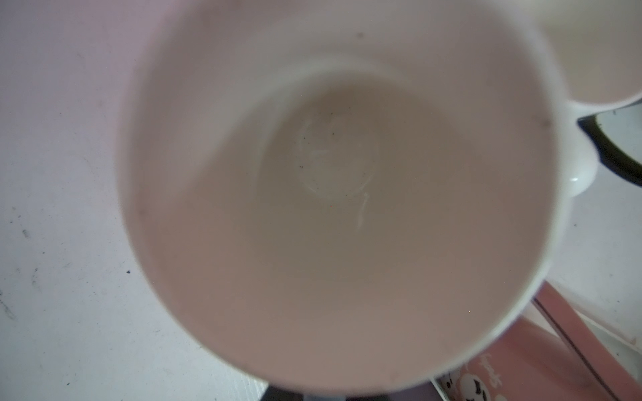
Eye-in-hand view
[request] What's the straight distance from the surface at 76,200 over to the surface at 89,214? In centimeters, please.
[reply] 1.3 cm
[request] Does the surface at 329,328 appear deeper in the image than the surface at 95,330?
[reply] No
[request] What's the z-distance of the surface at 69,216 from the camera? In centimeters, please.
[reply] 16.0 cm
